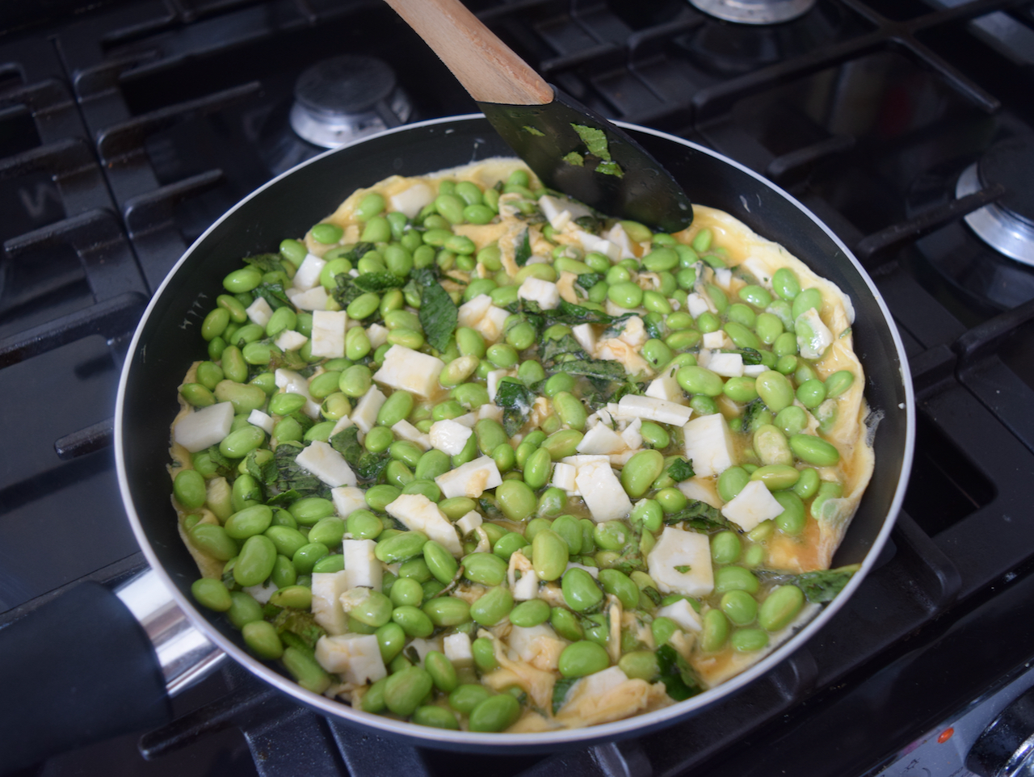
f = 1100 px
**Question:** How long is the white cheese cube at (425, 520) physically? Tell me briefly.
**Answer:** Roughly 2.9 cm.

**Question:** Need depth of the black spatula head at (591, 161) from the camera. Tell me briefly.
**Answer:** Looks like 44.5 cm.

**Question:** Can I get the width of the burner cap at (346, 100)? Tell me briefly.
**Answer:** Approximately 5.2 cm.

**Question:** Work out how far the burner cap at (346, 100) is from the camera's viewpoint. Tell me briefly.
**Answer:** Maybe 50.6 cm.

